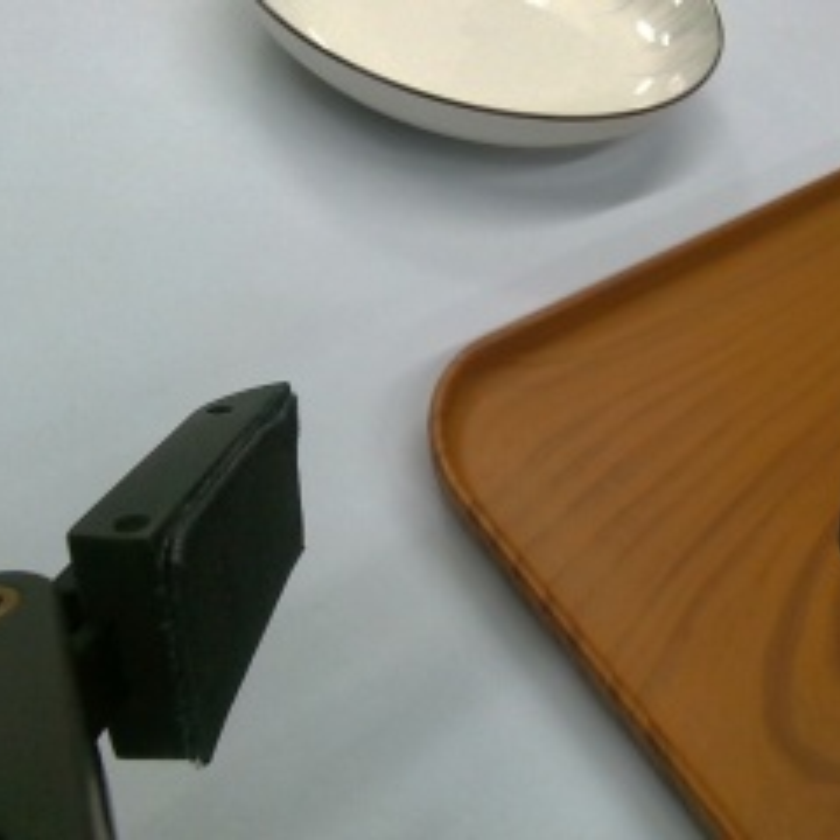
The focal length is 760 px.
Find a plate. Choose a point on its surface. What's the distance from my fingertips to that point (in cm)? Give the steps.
Where the fingertips would meet: pixel (565, 433), depth ~ 11.2 cm
Plate: pixel (495, 71), depth ~ 28.4 cm
Forward = object depth - fingertip depth = 28.4 - 11.2 = 17.2 cm
Right of the fingertips ~ -1.1 cm
Down from the fingertips ~ -13.3 cm
Distance = sqrt(forward**2 + right**2 + down**2) = sqrt(17.2**2 + (-1.1)**2 + (-13.3)**2) = 21.8 cm
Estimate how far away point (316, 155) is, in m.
0.242
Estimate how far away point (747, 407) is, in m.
0.215
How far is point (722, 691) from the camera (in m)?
0.165
